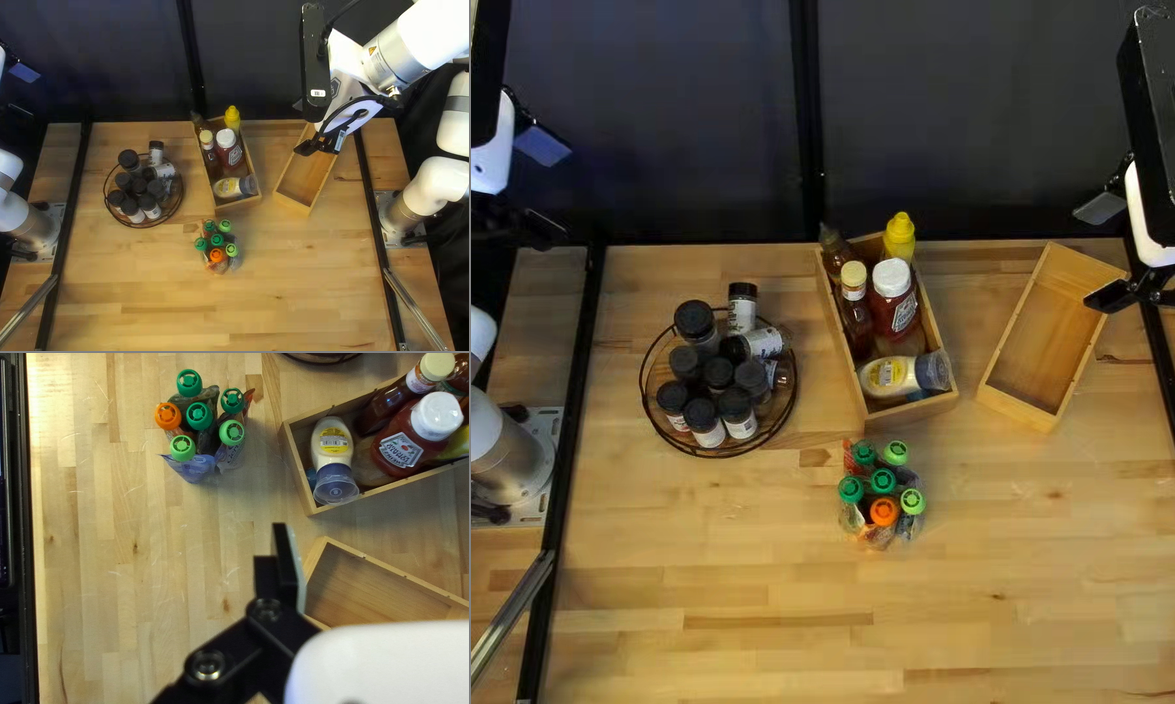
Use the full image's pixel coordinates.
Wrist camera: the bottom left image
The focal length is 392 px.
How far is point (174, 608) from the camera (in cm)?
63.1
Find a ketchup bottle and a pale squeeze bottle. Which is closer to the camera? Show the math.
Ketchup bottle: pixel (407, 438), depth ≈ 49.4 cm
Pale squeeze bottle: pixel (333, 457), depth ≈ 55.4 cm
Comparison: 49.4 < 55.4
Closer to the camera: ketchup bottle
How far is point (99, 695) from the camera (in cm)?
62.3
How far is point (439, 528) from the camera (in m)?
0.648
